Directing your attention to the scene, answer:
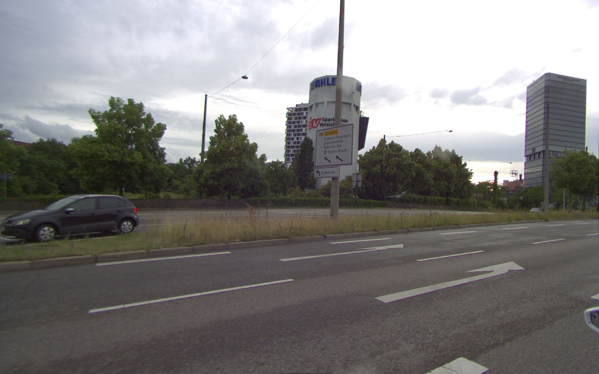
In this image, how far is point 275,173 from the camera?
75.9 meters

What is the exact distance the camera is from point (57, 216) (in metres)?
9.98

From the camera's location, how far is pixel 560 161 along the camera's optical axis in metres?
41.4

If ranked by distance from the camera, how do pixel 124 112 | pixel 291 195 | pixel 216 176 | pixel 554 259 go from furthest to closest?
pixel 291 195 > pixel 216 176 > pixel 124 112 > pixel 554 259

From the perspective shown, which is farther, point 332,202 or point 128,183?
point 332,202

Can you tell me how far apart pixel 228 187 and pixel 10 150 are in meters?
17.8

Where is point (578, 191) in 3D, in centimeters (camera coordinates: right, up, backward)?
(4316, -34, -4789)

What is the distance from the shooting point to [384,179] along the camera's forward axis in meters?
49.1

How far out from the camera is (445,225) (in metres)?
16.1

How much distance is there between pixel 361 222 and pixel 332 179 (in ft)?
94.2

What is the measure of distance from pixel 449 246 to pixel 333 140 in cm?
725

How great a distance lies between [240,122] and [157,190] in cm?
1077

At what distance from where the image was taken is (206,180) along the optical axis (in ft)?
99.7

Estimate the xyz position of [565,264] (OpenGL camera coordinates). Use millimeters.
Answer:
(5695, -1558, -6625)

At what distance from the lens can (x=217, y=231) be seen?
9909 mm

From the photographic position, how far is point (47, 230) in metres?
8.19

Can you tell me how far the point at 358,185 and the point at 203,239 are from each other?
119 ft

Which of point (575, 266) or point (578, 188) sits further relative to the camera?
point (578, 188)

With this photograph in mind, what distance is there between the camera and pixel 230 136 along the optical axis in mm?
31909

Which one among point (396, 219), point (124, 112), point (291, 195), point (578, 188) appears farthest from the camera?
point (578, 188)

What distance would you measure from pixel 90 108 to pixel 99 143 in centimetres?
505

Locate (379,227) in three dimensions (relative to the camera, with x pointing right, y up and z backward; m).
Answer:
(3.34, -1.57, -13.21)

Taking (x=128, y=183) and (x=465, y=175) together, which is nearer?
(x=128, y=183)
